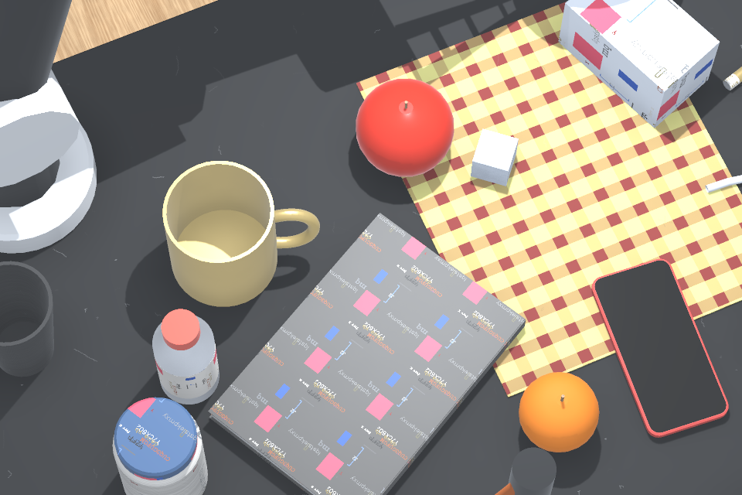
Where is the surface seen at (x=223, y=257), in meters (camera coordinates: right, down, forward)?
(-0.124, 0.009, 1.976)

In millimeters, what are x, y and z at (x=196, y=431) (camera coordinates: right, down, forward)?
(-136, 143, 1823)

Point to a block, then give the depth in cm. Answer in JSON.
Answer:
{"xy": [494, 157], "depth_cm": 198.2}

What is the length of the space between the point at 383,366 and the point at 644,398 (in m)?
0.22

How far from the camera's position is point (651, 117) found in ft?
6.62

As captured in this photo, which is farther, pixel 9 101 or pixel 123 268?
pixel 123 268

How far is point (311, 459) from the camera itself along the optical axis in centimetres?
189.3

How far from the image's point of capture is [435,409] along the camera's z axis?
191.1cm

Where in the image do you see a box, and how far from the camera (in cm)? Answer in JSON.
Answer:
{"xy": [641, 51], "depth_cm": 197.6}

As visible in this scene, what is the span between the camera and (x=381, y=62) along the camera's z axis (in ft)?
6.74

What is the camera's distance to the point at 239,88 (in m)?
2.04

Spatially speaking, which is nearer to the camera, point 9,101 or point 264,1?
point 9,101

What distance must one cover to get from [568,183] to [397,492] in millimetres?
312

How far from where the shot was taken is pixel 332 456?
1894 millimetres

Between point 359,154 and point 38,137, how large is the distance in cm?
31.5

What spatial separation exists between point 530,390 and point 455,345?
82 millimetres

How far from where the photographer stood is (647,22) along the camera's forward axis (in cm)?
198.7

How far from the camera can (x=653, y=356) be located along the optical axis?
6.360 ft

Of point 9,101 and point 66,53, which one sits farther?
point 66,53
